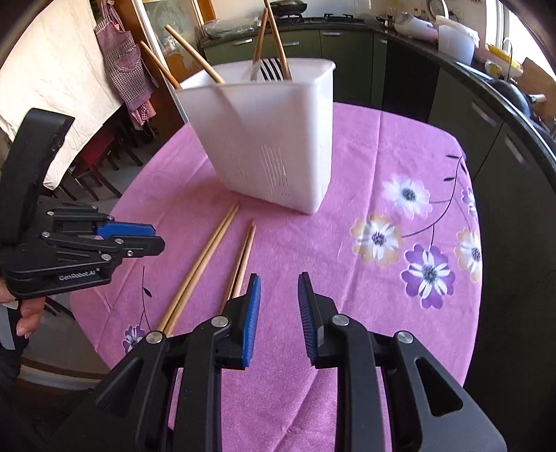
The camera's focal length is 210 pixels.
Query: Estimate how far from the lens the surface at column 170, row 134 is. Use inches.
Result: 50.4
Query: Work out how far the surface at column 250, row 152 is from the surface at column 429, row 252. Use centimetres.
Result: 22.2
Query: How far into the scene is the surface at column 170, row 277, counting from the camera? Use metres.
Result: 0.236
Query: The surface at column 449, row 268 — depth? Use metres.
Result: 0.182
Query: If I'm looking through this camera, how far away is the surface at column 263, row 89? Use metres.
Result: 0.124
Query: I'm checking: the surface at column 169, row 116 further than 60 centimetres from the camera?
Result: yes
